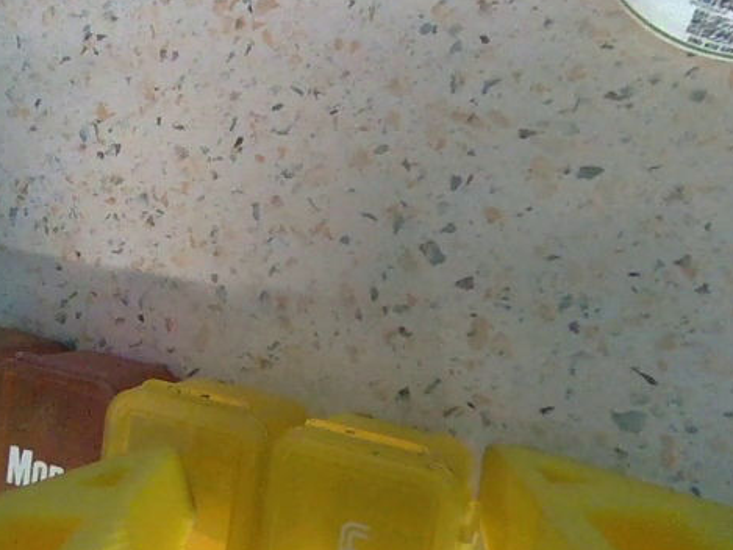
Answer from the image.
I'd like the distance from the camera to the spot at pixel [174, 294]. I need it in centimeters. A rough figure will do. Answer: Estimated at 12 cm.
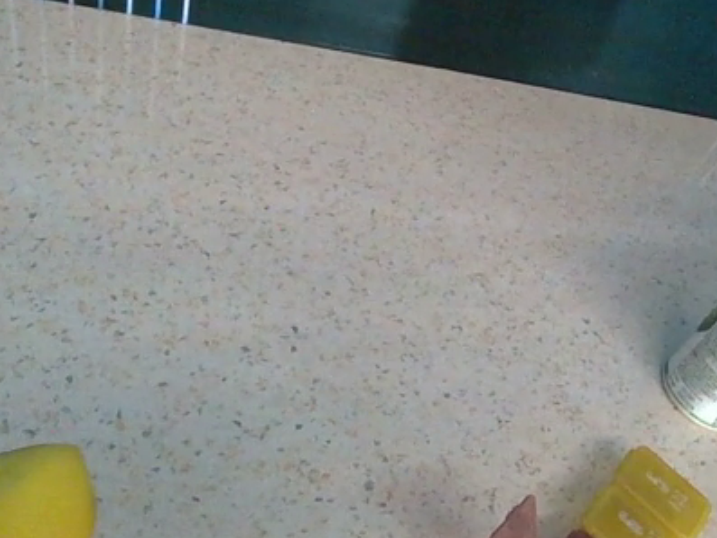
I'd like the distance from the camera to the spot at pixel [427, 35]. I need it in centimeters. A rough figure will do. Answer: Estimated at 53 cm.
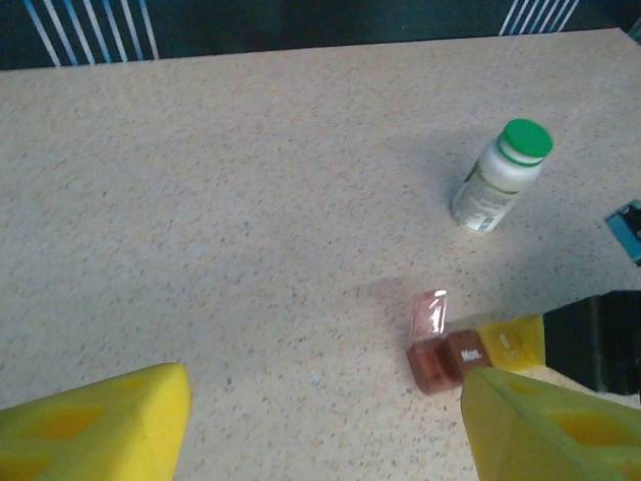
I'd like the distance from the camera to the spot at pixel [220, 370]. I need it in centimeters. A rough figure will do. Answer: Estimated at 30 cm.
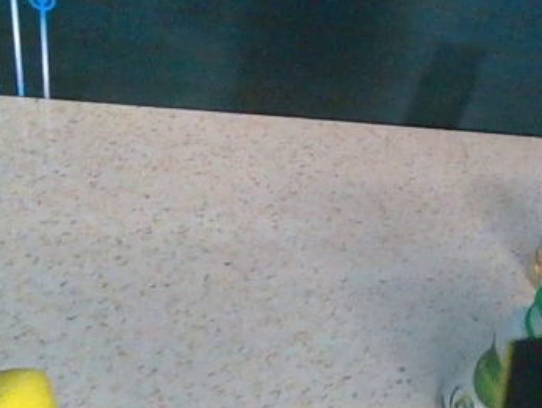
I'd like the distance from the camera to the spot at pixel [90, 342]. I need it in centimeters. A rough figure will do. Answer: Estimated at 36 cm.
